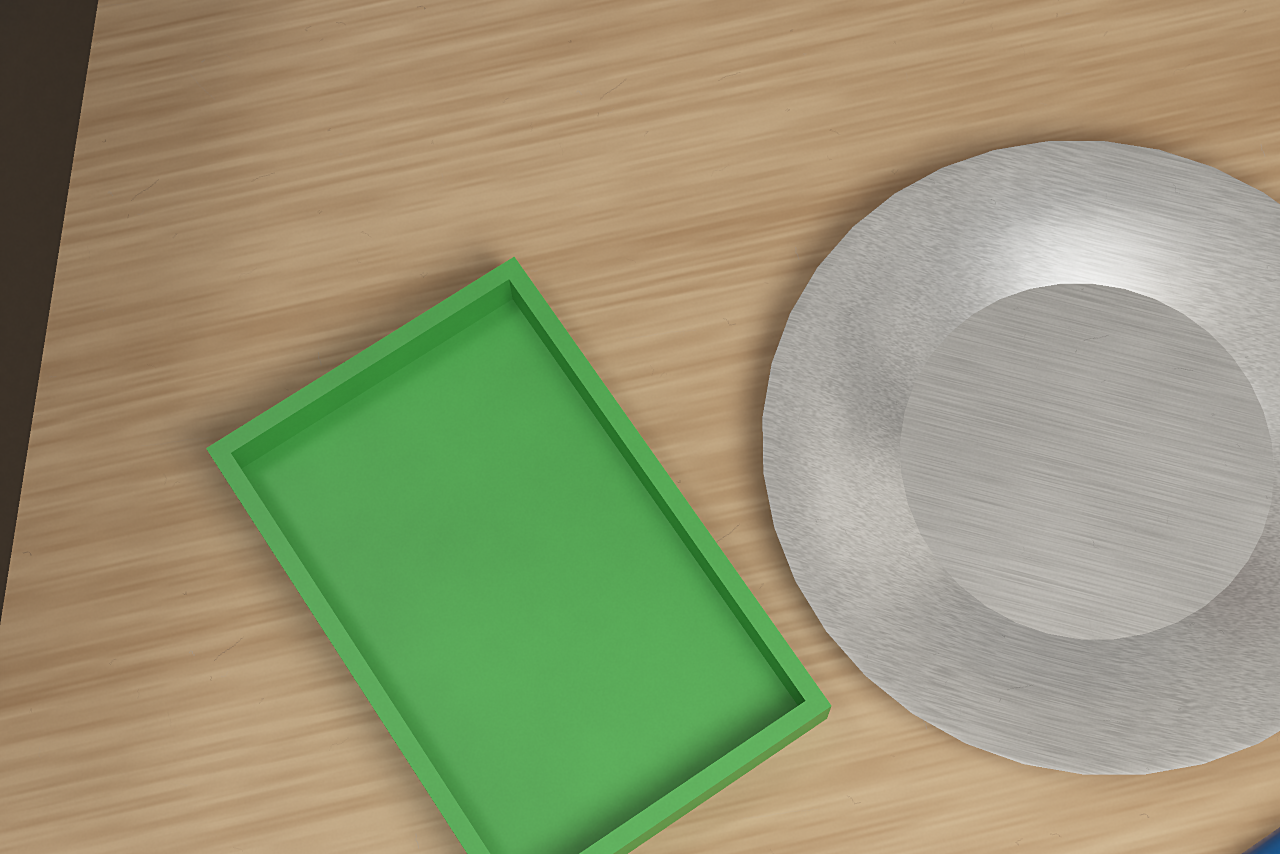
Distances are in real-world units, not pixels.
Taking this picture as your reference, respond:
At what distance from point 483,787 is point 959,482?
179 mm

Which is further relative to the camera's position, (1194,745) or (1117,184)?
(1117,184)

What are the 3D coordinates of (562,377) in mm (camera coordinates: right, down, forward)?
(-25, -16, 764)

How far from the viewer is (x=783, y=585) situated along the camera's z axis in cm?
74.6

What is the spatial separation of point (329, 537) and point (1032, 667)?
0.225m

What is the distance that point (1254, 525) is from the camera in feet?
2.447

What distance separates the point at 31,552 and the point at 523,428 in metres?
0.162

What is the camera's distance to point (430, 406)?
76.2 cm

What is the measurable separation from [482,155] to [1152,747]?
0.292 meters

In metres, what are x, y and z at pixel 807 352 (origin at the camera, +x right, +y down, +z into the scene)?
(0.054, -0.024, 0.752)

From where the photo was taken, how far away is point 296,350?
2.531 ft

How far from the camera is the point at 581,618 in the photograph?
29.13 inches

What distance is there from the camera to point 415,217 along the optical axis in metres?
0.785

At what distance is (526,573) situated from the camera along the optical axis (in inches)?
29.31

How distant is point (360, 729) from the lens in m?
0.733

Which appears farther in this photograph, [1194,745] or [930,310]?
[930,310]

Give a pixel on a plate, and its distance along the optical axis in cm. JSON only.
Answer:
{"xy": [1046, 455], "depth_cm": 75.4}
